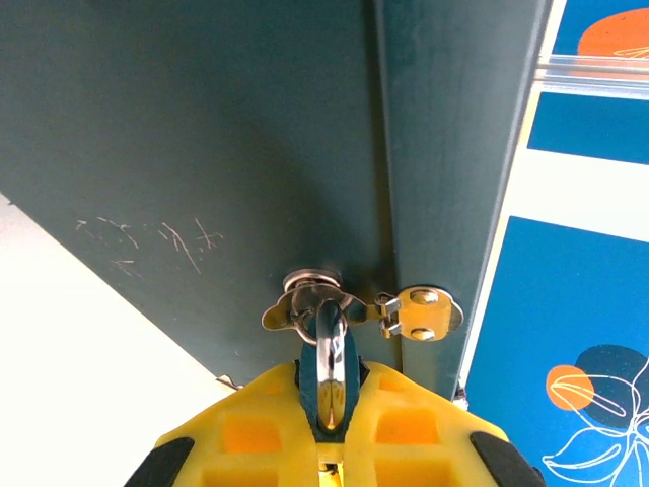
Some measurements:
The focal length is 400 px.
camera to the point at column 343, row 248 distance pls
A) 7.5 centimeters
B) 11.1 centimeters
A
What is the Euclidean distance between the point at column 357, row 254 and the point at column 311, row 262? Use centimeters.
1.1 centimeters
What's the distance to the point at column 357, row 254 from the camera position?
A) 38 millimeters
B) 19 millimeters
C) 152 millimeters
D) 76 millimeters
D
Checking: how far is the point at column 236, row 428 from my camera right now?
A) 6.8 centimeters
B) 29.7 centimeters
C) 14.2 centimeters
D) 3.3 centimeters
A
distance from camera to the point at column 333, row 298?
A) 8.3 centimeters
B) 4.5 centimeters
A
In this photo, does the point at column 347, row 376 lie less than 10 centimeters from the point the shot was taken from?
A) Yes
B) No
A
